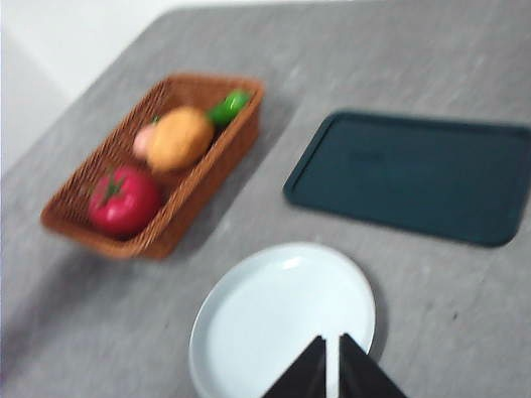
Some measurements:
The dark flat tray, length end to end? Measure in inches. Round it.
Physically, the dark flat tray is about 11 in in length.
Next, the distance between the brown wicker basket located at (192, 192) and the dark flat tray located at (418, 176). Measure in inches. Round it.
Taking depth into account, the brown wicker basket and the dark flat tray are 10 in apart.
Tell me how far it is between the glossy red tomato located at (124, 200) and the grey-white round plate located at (283, 322). Measure in inches. Round it.
The actual distance between the glossy red tomato and the grey-white round plate is close to 10 in.
which is deeper the brown wicker basket or the grey-white round plate
Comparing the grey-white round plate and the brown wicker basket, the more distant object is the brown wicker basket.
